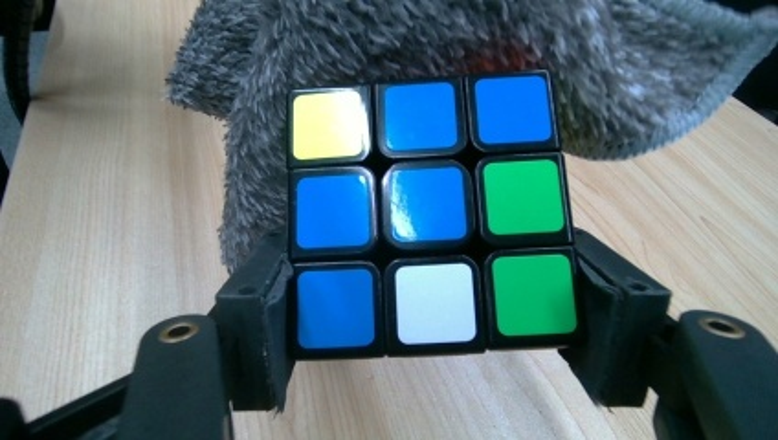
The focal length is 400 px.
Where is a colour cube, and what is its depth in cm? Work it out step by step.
Pixel: (433, 252)
Edges: (291, 228), (567, 206)
Size in pixels = sqrt((567 - 291)^2 + (228 - 206)^2) = 277 px
Physical size ≈ 5.6 cm
Distance = focal length * physical size / size in pixels = 400 * 5.6 / 277 = 8.1 cm
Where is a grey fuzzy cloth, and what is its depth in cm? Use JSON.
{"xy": [639, 35], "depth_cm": 10.6}
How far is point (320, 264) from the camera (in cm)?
8.0
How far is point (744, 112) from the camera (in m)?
0.385
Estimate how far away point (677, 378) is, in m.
0.061
